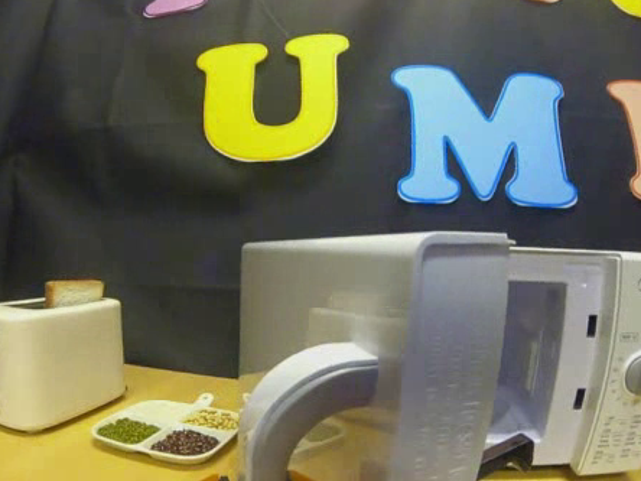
For the spot at pixel (x=165, y=148) versus the spot at pixel (x=32, y=335), the deeper object is the spot at pixel (x=165, y=148).
For the spot at pixel (x=70, y=305) versus the spot at pixel (x=12, y=93), the deeper object is the spot at pixel (x=12, y=93).
For the spot at pixel (x=208, y=380) versus the spot at pixel (x=117, y=90), the deeper object is the spot at pixel (x=117, y=90).
The depth of the spot at pixel (x=380, y=85) is 865 mm.
